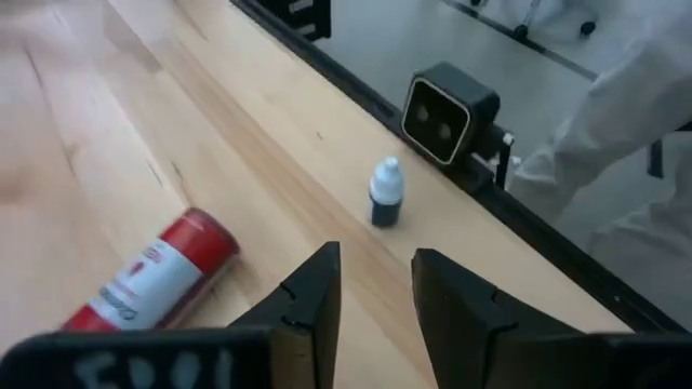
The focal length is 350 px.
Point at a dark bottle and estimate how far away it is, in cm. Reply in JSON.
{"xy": [385, 195], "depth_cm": 17.8}
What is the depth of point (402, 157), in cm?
23.5
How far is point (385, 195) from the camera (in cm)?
17.8
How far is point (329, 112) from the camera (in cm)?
25.8
